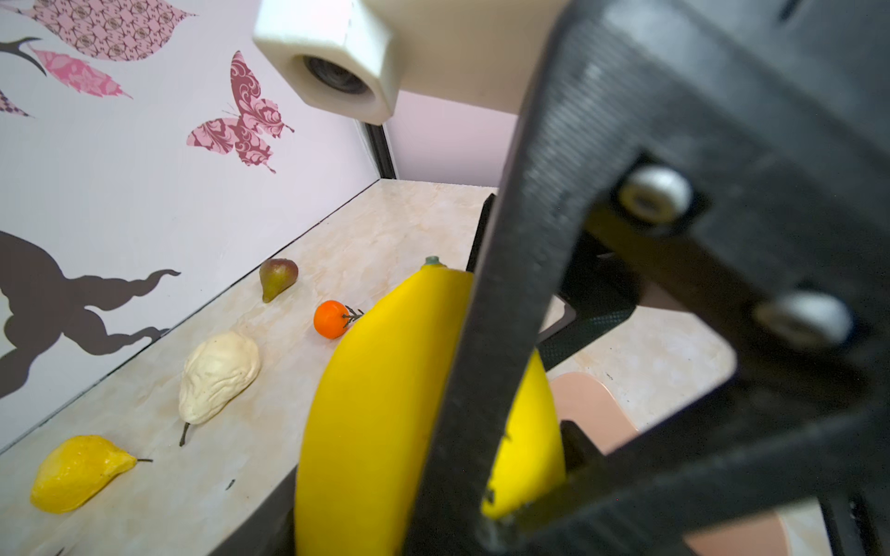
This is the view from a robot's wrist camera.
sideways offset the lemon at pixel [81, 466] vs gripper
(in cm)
Left by 32.0 centimeters.
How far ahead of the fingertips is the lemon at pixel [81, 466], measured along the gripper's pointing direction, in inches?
4.4 inches.
